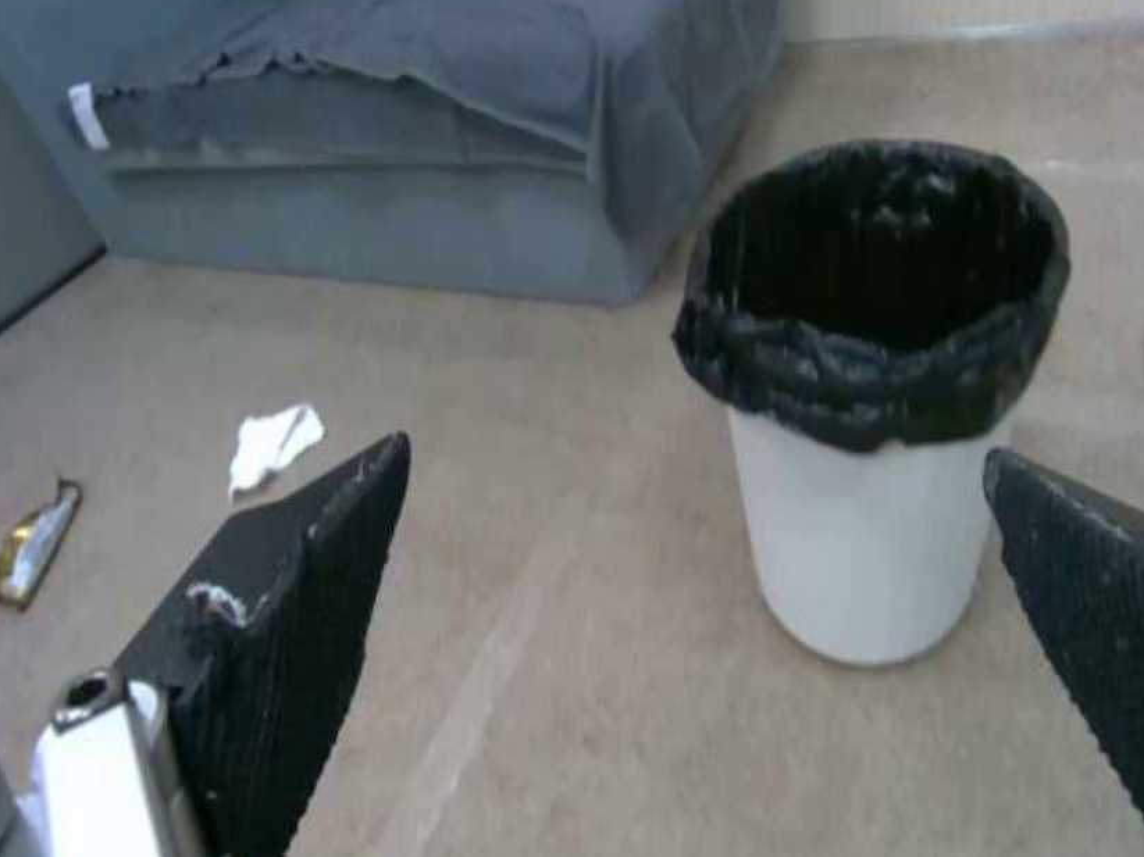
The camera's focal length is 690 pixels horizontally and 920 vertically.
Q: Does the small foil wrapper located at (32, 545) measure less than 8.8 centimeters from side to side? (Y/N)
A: Y.
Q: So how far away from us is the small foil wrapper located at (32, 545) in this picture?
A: Roughly 94.4 centimeters from the viewpoint.
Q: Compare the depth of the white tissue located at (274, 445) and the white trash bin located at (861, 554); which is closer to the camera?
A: Going with the white trash bin.
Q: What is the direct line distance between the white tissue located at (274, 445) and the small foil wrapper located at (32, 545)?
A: It comes to 34.4 centimeters.
